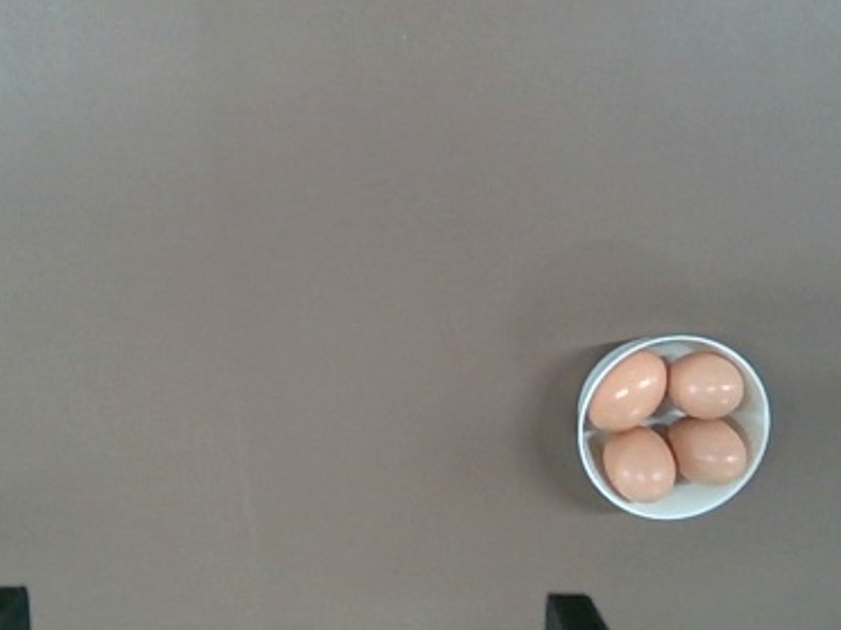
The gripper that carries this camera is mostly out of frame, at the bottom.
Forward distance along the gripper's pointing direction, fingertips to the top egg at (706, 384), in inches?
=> 14.3 in.
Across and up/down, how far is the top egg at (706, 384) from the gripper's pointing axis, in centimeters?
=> Right: 22.9 cm and down: 3.9 cm.
